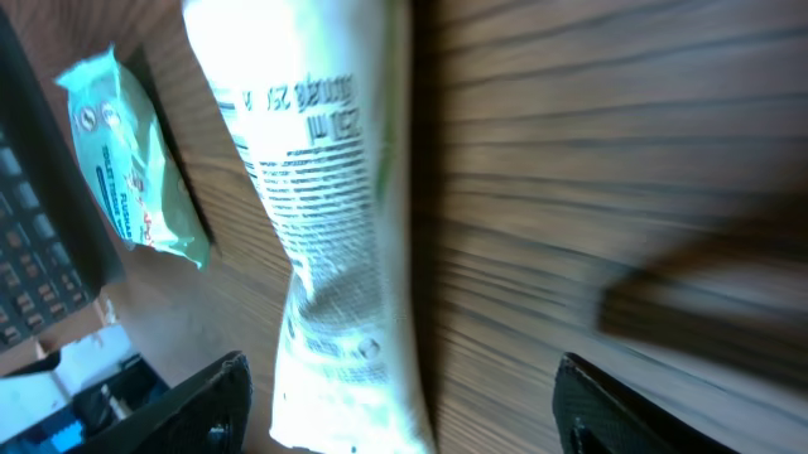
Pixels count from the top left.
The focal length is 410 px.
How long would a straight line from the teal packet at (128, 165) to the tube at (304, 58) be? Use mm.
Best guess: 194 mm.
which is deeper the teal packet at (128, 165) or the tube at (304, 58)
The teal packet, I'd say.
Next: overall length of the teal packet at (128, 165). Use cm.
11.3 cm end to end.
